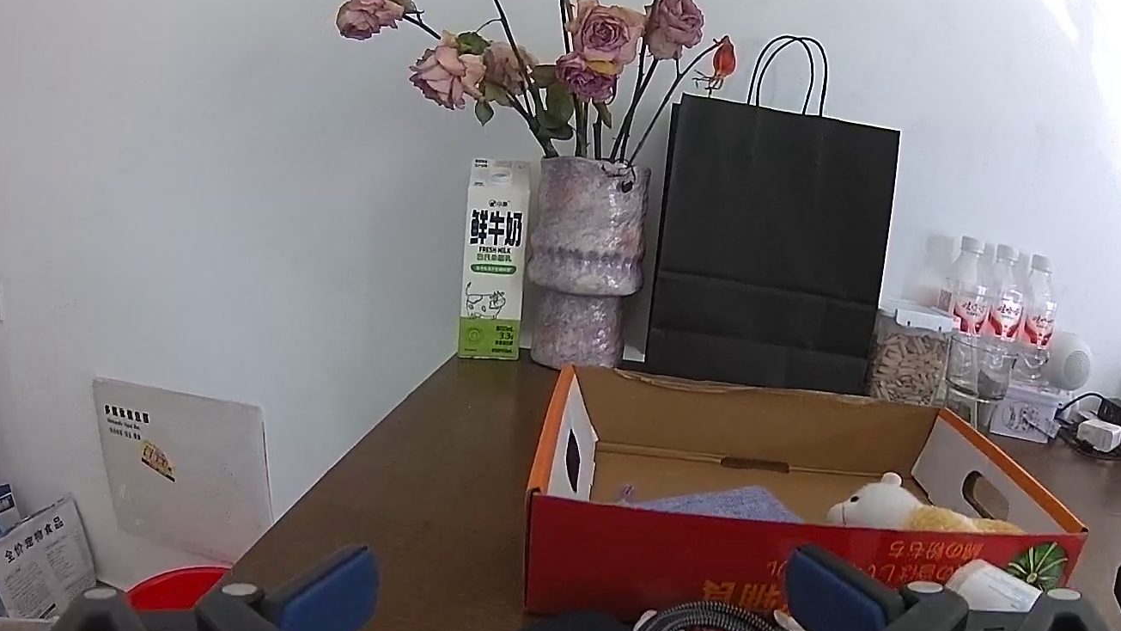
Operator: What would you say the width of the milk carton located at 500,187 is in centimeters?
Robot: Approx. 6.9 cm.
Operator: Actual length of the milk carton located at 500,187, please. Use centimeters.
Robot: Approx. 22.9 cm.
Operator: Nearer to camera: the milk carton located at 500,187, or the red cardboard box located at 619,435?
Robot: The red cardboard box.
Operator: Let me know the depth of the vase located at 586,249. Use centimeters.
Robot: Approx. 67.7 cm.
